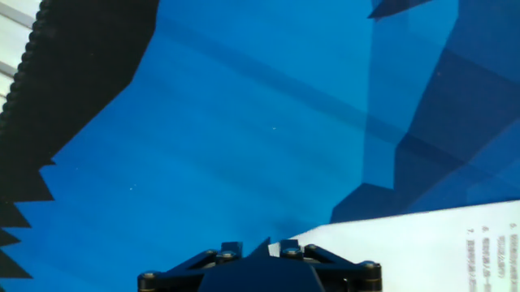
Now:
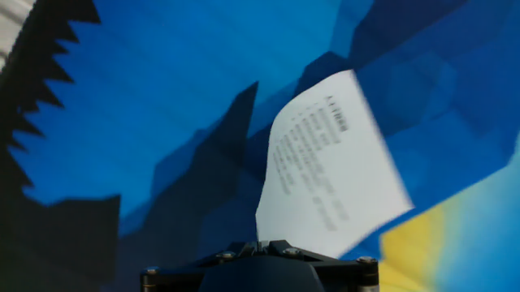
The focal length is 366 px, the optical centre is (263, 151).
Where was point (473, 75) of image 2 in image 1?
out of view
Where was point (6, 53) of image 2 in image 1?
out of view
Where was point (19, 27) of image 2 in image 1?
out of view
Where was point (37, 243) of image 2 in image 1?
out of view
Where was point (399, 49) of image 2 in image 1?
[476, 161]
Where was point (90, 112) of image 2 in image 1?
out of view
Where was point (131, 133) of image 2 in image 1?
out of view
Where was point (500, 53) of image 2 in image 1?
out of view
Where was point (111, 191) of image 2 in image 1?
out of view
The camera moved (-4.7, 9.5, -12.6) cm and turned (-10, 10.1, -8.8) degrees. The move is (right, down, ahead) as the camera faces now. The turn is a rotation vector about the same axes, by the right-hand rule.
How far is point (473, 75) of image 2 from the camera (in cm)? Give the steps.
Same point in image 1: out of view, so can't triangulate
Depth ≈ 44.8 cm
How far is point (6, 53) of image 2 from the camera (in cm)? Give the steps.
Same point in image 1: out of view, so can't triangulate
Depth ≈ 37.6 cm
